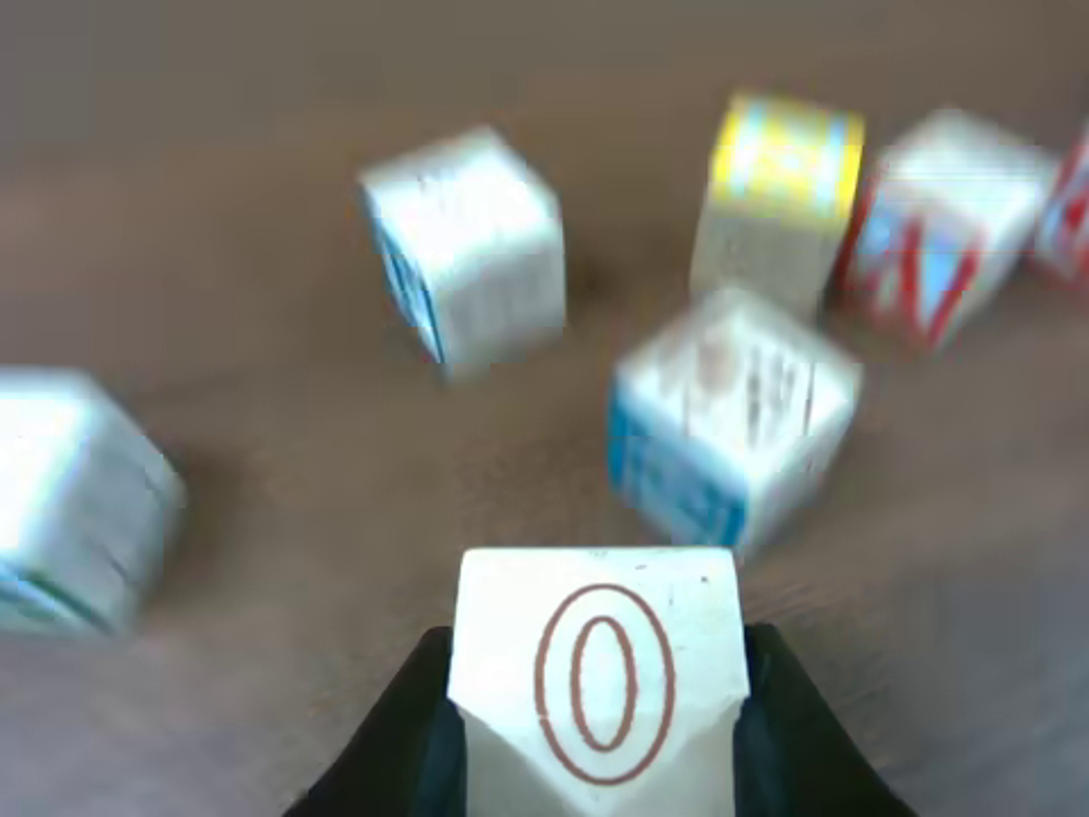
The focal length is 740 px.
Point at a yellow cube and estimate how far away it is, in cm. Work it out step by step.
Position in the image: (783, 184)
Opposite edges: (706, 188), (850, 222)
Size in the image = sqrt((850 - 706)^2 + (222 - 188)^2) = 148 px
True size: about 3.0 cm
Depth = focal length * true size / size in the image = 740 * 3.0 / 148 = 15.0 cm
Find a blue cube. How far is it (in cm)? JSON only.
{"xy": [736, 420], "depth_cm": 11.6}
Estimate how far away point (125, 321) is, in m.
0.168
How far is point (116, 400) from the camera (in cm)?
15.5
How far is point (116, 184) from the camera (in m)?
0.196
